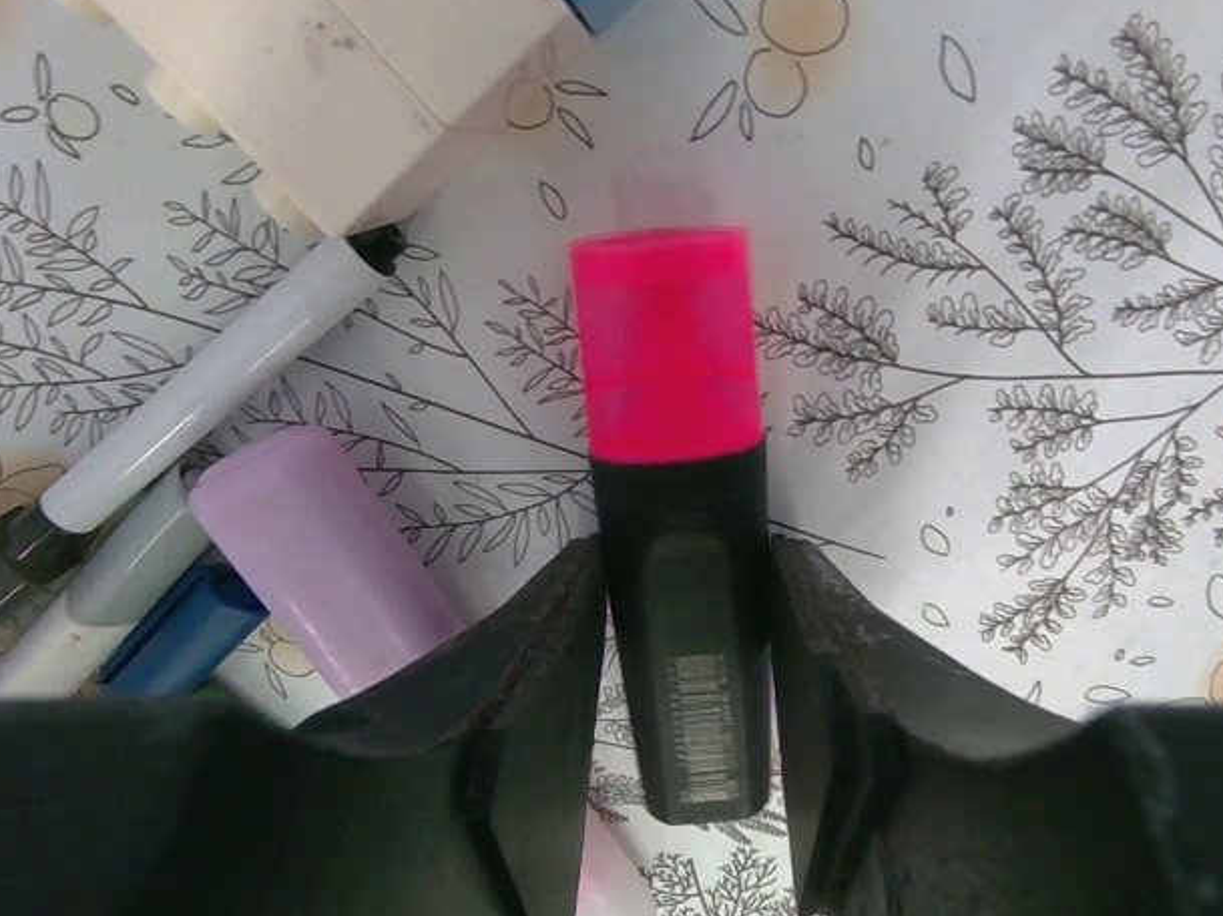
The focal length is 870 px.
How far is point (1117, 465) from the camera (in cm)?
14.9
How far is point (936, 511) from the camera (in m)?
0.15
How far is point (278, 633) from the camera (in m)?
0.15
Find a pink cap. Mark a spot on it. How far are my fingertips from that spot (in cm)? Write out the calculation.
Where the fingertips would meet: pixel (698, 558), depth ≈ 14.9 cm
Pink cap: pixel (655, 280), depth ≈ 11.5 cm
Forward = object depth − fingertip depth = 11.5 − 14.9 = -3.4 cm
Right of the fingertips ≈ -0.5 cm
Down from the fingertips ≈ -4.1 cm
Total distance = √(forward² + right² + down²) = √((-3.4)² + (-0.5)² + (-4.1)²) = 5.3 cm
